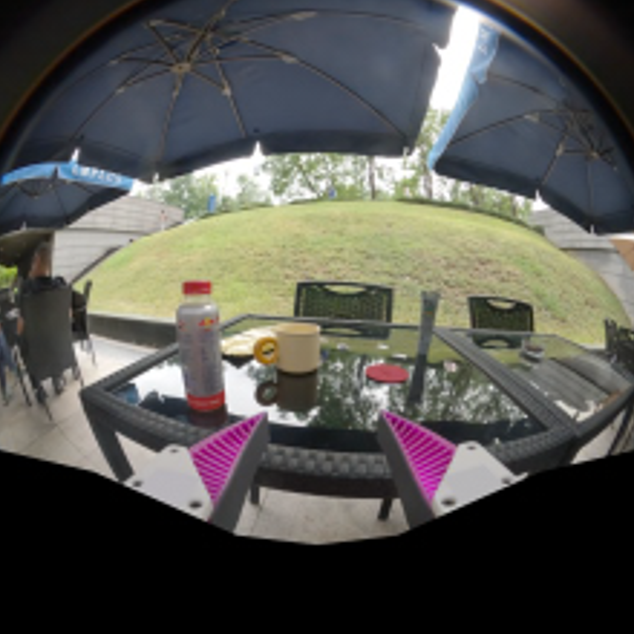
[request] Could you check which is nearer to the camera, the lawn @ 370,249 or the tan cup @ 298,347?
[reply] That would be the tan cup.
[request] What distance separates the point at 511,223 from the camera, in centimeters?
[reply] Somewhere near 436.0 cm.
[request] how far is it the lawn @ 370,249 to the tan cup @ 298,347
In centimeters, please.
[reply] Roughly 381.9 cm in a straight line.
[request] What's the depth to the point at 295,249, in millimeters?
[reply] The depth is 4077 mm.
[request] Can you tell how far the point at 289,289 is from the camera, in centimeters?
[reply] Its depth is about 349.8 cm.
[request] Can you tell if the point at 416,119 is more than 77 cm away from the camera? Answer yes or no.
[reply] yes
